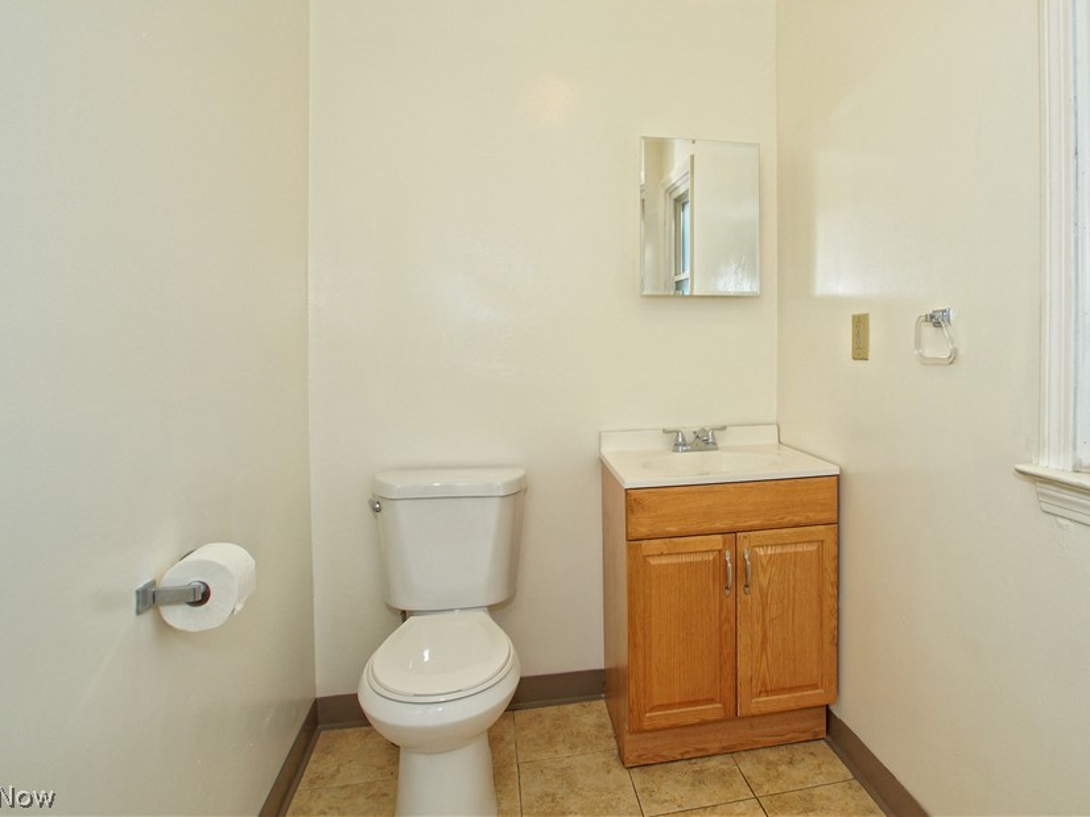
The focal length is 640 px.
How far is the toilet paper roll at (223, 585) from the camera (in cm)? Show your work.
Edges: (159, 582), (256, 582)
Actual size ≈ 16.3 cm
Size in pixels = 256 − 159 = 97 px
Depth = focal length × actual size / size in pixels = 640 × 16.3 / 97 = 107.5 cm
